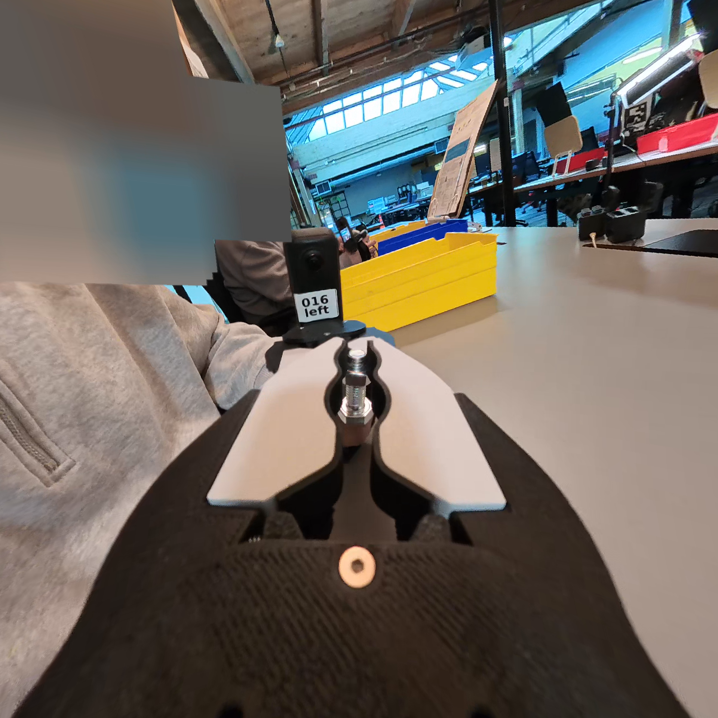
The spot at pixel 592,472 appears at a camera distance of 8.1 in.
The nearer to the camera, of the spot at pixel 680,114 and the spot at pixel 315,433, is the spot at pixel 315,433.
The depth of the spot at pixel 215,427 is 3.2 in.
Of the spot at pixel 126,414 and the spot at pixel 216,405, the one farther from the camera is the spot at pixel 216,405.
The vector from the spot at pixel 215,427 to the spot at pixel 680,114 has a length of 140.2 in.
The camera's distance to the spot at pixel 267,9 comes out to 139.4 in.
